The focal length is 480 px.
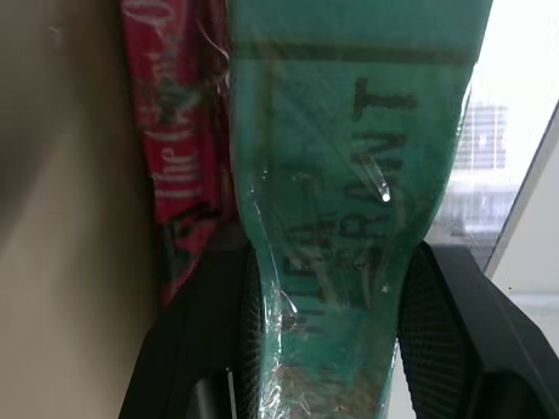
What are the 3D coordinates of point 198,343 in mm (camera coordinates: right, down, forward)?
(-11, 18, 66)

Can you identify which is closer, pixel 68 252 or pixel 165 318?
pixel 165 318

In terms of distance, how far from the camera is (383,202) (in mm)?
78

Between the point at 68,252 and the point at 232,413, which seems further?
the point at 68,252

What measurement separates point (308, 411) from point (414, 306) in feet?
0.15

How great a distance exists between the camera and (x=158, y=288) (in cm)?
17.2

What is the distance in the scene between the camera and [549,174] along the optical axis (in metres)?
0.72

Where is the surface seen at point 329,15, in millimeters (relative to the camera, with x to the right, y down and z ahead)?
(7, -27, 65)

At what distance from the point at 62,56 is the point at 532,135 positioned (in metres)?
0.71

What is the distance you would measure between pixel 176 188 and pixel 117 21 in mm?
51

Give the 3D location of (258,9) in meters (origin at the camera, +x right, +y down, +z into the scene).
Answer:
(-0.003, -0.028, 0.066)

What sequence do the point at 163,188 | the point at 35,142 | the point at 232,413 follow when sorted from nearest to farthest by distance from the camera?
the point at 232,413, the point at 35,142, the point at 163,188

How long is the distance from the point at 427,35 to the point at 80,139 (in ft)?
0.27

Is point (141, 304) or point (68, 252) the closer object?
point (68, 252)

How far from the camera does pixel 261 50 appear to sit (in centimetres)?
6.9

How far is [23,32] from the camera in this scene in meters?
0.09

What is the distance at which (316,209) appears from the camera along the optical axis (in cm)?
8.0

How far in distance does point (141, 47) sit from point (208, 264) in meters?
0.08

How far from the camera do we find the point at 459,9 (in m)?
0.07

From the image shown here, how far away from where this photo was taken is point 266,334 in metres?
0.10

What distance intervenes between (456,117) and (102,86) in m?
0.09

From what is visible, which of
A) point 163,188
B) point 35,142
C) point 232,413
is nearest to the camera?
point 232,413

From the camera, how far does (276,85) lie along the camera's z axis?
0.07 metres
